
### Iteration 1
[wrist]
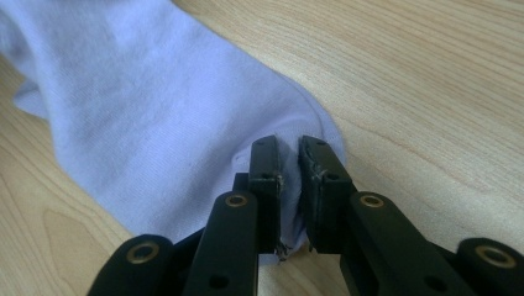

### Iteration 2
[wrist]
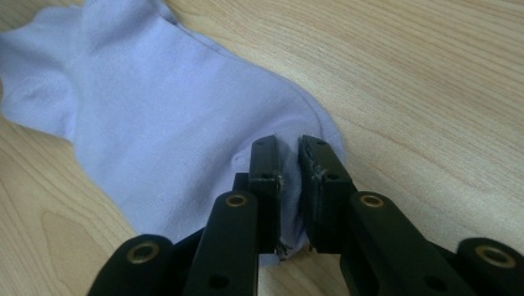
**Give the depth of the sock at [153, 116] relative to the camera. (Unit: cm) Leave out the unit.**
11.9

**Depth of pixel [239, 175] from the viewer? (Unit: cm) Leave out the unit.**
8.5

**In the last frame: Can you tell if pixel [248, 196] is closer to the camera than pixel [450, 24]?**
yes

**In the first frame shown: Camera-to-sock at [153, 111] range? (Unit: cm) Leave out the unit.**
12.0

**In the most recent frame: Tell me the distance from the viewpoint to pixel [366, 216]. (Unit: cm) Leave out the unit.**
6.4

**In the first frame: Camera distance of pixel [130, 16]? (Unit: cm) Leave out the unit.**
13.7

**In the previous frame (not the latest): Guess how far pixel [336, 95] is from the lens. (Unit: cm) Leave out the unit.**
12.1

